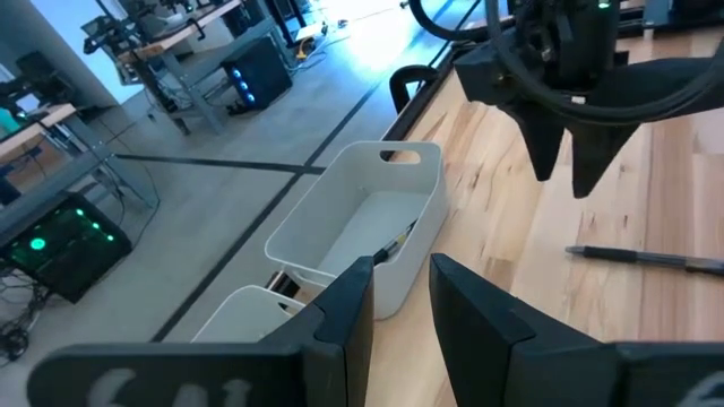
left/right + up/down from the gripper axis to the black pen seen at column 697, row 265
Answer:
260mm to the right, 90mm down
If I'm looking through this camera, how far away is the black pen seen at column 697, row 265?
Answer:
approximately 296mm
